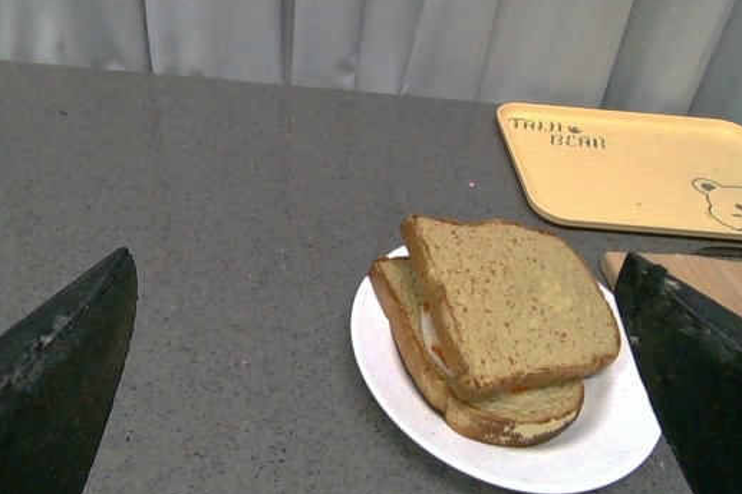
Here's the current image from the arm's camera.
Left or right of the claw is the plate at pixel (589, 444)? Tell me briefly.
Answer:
To center on the plate at pixel (589, 444), the arm must translate right.
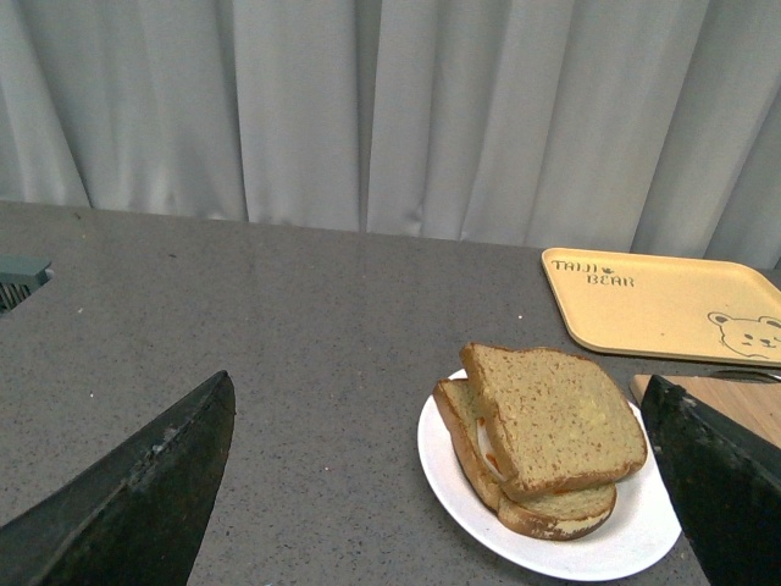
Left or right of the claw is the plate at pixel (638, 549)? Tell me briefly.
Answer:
To center on the plate at pixel (638, 549), the arm must translate right.
